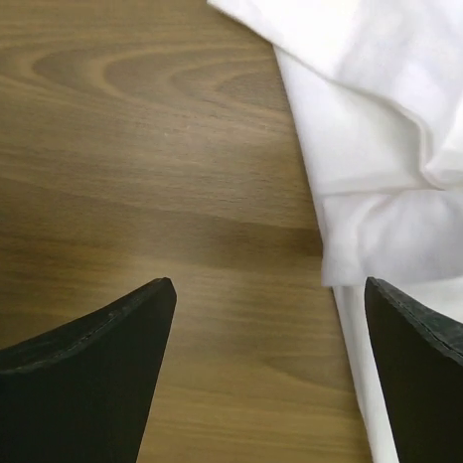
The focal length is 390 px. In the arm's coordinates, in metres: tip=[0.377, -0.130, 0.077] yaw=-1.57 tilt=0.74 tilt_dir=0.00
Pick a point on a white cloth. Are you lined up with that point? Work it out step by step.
White cloth: at (458, 96)
Going straight down, the gripper lands at: (273, 256)
Offset right in the picture ≈ 0.088 m
Offset up in the picture ≈ 0.079 m
Picture right, in the arm's axes = (cos(yaw), sin(yaw)) = (cos(-1.57), sin(-1.57)) = (0.001, -1.000)
Picture up, in the arm's axes = (-sin(yaw), cos(yaw)) = (1.000, 0.001)
Move = offset right × picture right + offset up × picture up = 0.088 × (0.001, -1.000) + 0.079 × (1.000, 0.001) = (0.079, -0.088) m
Goal = tip + move = (0.377, -0.130) + (0.079, -0.088) = (0.456, -0.218) m
Length of the move = √(0.079² + (-0.088)²) = 0.118 m
Lined up (within 0.02 m)? 0.118 ≥ 0.02, so no
